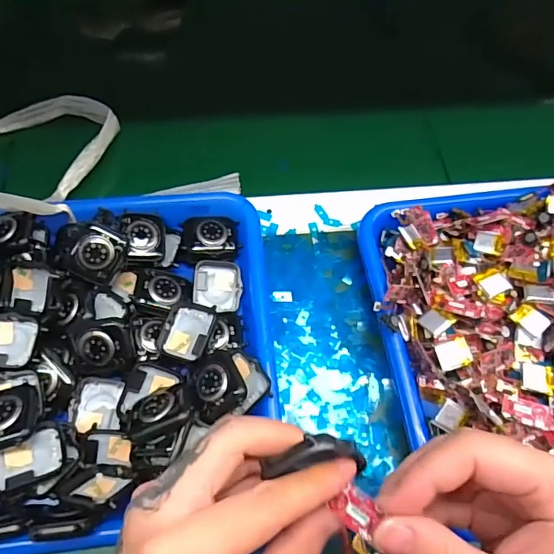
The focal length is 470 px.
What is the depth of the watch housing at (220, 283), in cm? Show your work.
Edges: (218, 261), (218, 313)
True size ≈ 4.1 cm
Apparent size = 313 - 261 = 52 px
Depth = focal length · true size / apparent size = 470 · 4.1 / 52 = 37.1 cm
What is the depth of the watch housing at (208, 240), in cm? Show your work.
Edges: (180, 243), (238, 243)
True size ≈ 4.7 cm
Apparent size = 238 - 180 = 58 px
Depth = focal length · true size / apparent size = 470 · 4.7 / 58 = 38.1 cm
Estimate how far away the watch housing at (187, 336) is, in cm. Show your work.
Edges: (197, 305), (177, 359)
True size ≈ 4.2 cm
Apparent size = √((197 - 177)² + (359 - 305)²) = 58 px
Depth = focal length · true size / apparent size = 470 · 4.2 / 58 = 34.0 cm
